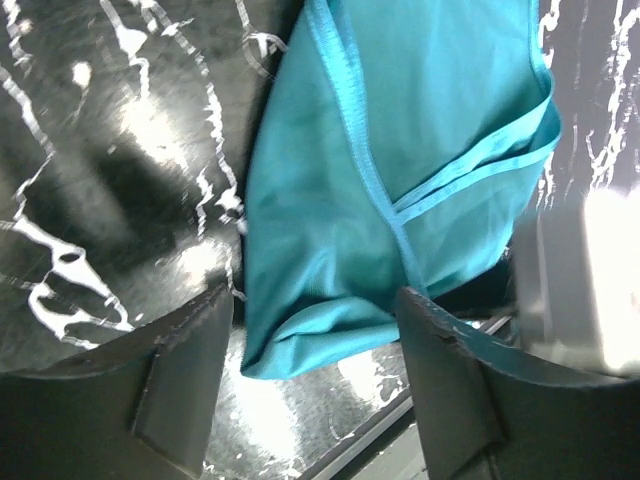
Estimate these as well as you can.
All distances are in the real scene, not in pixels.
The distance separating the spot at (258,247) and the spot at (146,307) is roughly fifty-five millimetres.
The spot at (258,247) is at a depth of one hundred eighty-four millimetres.
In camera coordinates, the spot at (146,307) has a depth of one hundred sixty-eight millimetres.
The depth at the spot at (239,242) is one hundred eighty-five millimetres.
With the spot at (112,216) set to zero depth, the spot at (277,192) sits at thirty-five millimetres.
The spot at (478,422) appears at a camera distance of eighty millimetres.
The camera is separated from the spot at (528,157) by two hundred eighty-nine millimetres.
